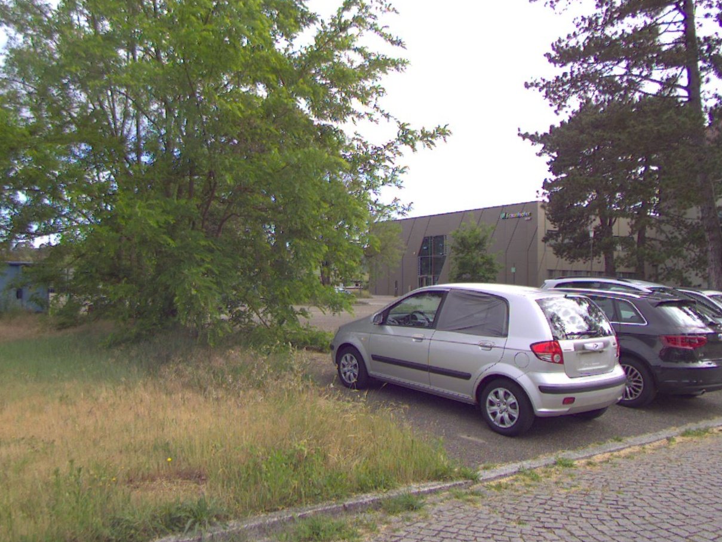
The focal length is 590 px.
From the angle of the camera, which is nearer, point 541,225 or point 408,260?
point 541,225

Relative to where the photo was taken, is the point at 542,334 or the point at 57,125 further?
the point at 57,125

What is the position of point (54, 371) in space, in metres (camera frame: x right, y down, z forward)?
(-4.24, 1.33, 7.66)

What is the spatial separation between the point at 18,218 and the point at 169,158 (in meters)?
5.40

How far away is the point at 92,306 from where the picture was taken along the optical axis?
11608mm

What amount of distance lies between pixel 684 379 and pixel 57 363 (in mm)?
8210

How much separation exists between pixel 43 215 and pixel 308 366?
943 cm

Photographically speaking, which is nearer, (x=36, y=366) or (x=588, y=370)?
(x=588, y=370)

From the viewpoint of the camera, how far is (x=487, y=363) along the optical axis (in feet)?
21.0

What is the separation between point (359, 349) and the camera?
7.88m

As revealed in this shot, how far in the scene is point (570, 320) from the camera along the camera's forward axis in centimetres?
726

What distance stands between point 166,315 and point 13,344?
257 cm

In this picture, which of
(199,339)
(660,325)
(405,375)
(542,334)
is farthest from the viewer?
(199,339)

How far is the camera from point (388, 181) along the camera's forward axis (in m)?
12.3

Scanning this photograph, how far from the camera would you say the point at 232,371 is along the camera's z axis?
24.8 ft

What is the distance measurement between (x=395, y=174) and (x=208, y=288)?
19.6 feet

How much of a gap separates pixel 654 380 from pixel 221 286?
226 inches

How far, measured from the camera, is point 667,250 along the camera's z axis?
46.3 m

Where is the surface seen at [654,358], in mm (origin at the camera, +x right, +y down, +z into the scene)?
(3600, 1045, 7871)

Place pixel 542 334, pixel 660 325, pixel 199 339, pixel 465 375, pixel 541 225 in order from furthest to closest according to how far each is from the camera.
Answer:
pixel 541 225 → pixel 199 339 → pixel 660 325 → pixel 465 375 → pixel 542 334

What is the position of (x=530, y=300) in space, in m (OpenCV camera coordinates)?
(1.71, 0.29, 6.33)

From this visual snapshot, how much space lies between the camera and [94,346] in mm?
9142

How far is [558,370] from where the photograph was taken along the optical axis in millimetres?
6282
